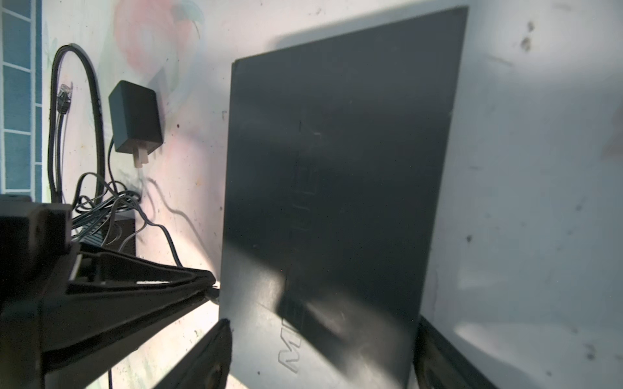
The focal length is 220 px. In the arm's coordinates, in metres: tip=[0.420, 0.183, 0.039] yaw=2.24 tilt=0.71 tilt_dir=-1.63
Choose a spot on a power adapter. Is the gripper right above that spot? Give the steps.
Power adapter: at (135, 119)
Going straight down, the gripper lands at: (314, 329)
Offset right in the image ~ -0.182 m
Offset up in the image ~ 0.117 m
Image right, in the arm's axes = (cos(yaw), sin(yaw)) = (cos(2.24), sin(2.24)) = (-0.620, 0.784)
Image up, in the arm's axes = (-sin(yaw), cos(yaw)) = (-0.784, -0.620)
Move = offset right * image right + offset up * image up = -0.182 * (-0.620, 0.784) + 0.117 * (-0.784, -0.620) = (0.021, -0.215) m
Goal = tip + move = (0.420, 0.183) + (0.021, -0.215) = (0.441, -0.032) m
Length of the move = sqrt(0.021**2 + (-0.215)**2) = 0.216 m
Lined up (within 0.02 m)? 0.216 >= 0.02, so no
